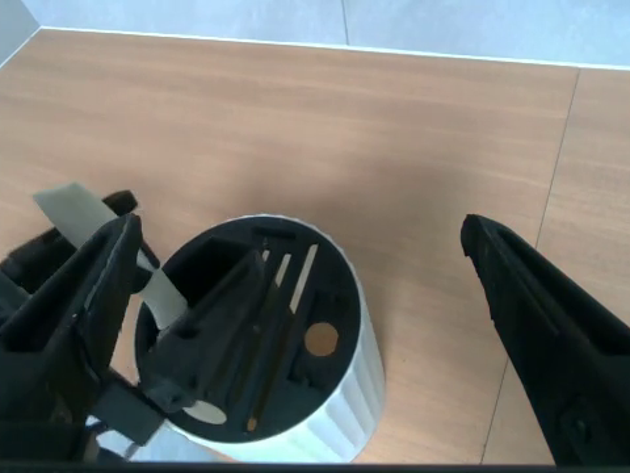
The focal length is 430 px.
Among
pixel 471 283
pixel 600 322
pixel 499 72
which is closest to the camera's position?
pixel 600 322

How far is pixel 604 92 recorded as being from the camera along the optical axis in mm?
543

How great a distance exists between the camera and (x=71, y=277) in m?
0.088

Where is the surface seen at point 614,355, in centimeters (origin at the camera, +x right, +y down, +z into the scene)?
(5.2, 2.1, 8.0)

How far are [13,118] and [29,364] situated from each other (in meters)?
0.987

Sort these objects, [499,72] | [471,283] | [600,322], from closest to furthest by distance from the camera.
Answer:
1. [600,322]
2. [471,283]
3. [499,72]

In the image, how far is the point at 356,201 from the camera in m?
0.532

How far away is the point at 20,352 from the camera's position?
71mm

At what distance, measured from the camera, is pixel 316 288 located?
0.854 feet

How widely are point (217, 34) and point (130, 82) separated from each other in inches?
7.56

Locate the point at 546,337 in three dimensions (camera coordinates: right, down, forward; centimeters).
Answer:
(4.6, 2.0, 9.0)

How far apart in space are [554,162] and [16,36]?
1.068 m

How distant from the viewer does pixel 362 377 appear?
0.272m

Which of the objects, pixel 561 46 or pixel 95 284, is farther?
pixel 561 46

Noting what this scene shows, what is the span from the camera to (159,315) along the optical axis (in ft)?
0.839

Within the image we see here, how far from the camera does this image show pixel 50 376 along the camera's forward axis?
68mm

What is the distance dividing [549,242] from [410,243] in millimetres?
136

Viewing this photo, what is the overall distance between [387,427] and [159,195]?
43.4 centimetres

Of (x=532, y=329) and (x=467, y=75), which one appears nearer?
(x=532, y=329)

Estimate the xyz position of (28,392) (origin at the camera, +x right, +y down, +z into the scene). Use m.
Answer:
(-0.045, 0.024, 0.063)

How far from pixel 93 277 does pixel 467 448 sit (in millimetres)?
374

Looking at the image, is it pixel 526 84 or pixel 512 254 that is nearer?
pixel 512 254

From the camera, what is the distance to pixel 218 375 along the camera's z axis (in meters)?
0.233
